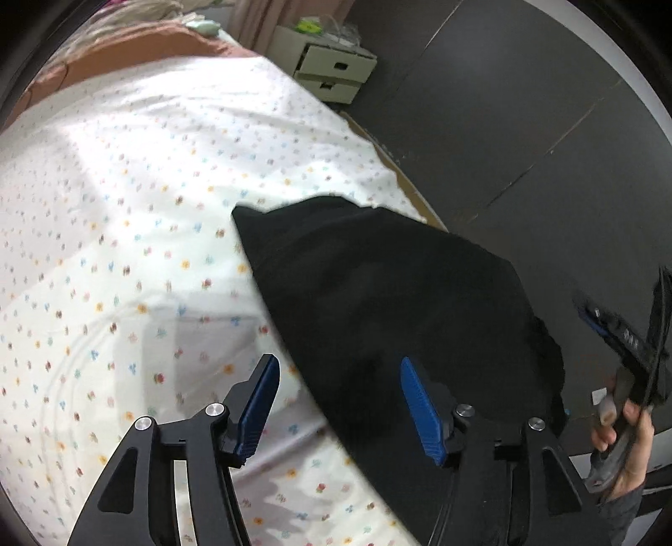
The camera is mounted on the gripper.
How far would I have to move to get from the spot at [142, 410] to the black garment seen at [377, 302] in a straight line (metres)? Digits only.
0.199

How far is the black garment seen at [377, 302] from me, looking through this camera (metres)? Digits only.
0.194

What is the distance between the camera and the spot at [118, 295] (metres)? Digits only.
0.157

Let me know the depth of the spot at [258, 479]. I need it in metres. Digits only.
0.146

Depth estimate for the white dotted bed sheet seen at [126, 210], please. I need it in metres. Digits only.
0.188

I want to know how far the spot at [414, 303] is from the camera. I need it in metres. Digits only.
0.205

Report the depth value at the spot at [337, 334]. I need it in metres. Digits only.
0.181

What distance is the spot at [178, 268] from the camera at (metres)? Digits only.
0.187

